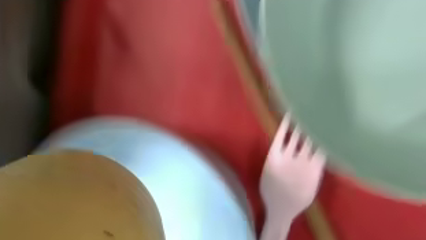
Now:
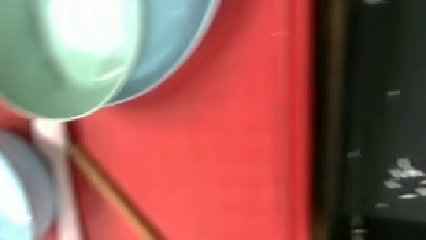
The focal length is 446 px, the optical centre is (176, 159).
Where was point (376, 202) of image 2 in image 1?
out of view
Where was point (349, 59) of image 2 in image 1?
out of view
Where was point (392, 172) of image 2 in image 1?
out of view
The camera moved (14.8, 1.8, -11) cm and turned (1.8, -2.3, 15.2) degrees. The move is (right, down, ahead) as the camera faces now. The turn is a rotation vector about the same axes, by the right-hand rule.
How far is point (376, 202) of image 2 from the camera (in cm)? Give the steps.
Same point in image 1: out of view, so can't triangulate
Depth by eye ≈ 25.6 cm
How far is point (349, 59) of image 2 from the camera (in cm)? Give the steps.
Same point in image 1: out of view, so can't triangulate
Depth by eye ≈ 23.7 cm
